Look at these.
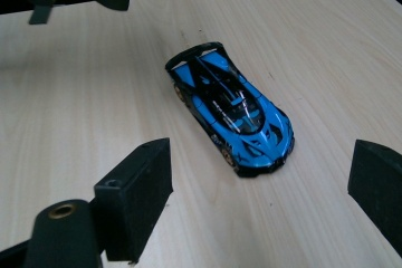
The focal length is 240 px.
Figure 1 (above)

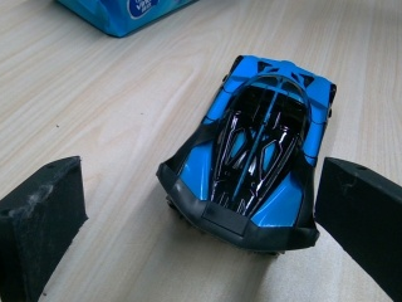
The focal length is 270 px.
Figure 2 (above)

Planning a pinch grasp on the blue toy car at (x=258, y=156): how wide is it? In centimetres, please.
about 6.6 cm
